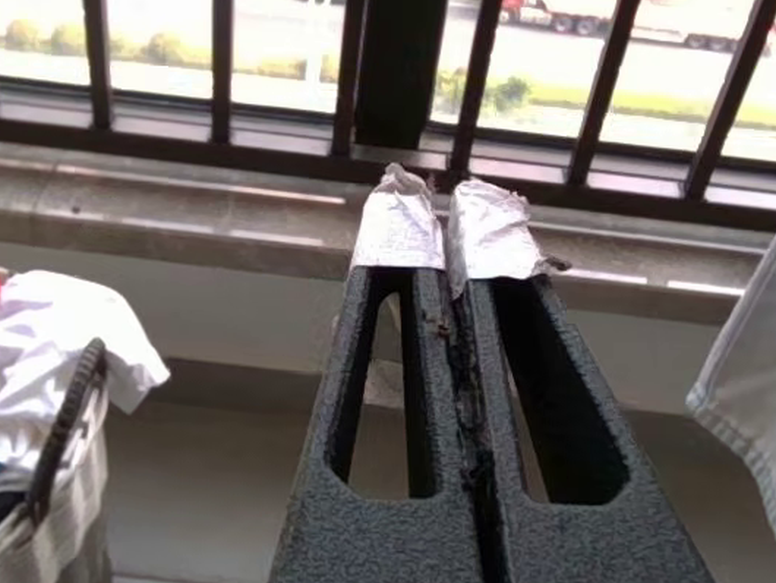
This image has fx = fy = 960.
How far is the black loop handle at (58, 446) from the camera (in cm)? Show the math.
True size ≈ 12.6 cm
Edges: (30, 515), (102, 342)
Size in the image = √((102 - 30)² + (515 - 342)²) = 187 px
Depth = focal length · true size / size in the image = 960 · 12.6 / 187 = 64.7 cm
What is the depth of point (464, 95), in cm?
97.9
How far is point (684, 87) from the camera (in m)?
1.004
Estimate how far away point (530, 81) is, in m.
1.015
